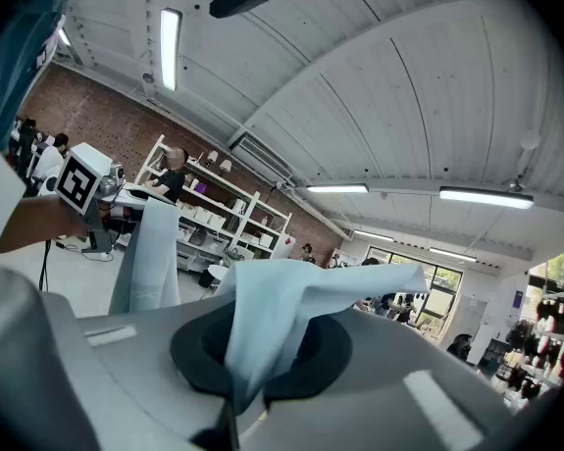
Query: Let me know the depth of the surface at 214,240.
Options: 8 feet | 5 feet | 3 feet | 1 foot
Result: 8 feet
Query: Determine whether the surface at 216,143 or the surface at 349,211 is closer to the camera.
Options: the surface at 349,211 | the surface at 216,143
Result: the surface at 216,143
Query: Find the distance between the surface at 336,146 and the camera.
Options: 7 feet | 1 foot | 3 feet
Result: 7 feet
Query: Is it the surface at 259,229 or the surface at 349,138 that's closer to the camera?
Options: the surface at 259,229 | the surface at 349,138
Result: the surface at 349,138
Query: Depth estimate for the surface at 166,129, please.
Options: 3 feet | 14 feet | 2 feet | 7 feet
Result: 7 feet
